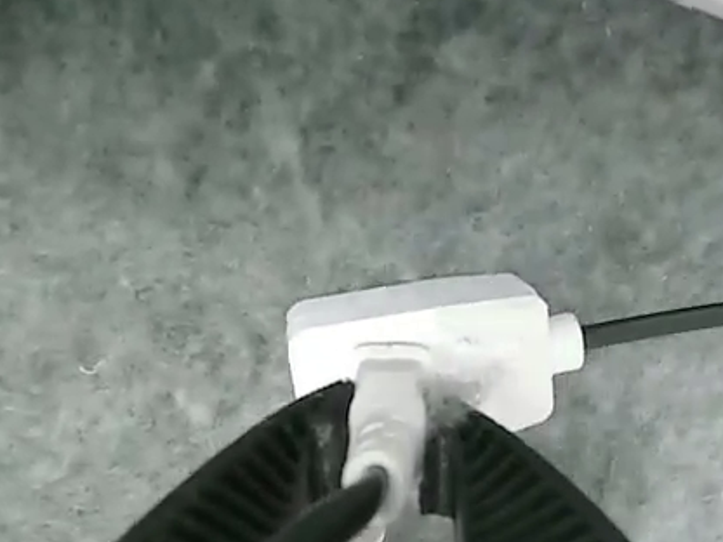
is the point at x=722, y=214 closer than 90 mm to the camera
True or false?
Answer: False.
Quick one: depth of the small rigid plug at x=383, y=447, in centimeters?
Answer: 11.3
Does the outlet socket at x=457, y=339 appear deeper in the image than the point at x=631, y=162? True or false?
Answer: False.
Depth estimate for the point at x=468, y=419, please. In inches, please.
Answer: 4.7
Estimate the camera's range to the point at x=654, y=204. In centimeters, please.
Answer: 15.9
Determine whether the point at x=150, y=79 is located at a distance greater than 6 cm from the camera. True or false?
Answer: True.
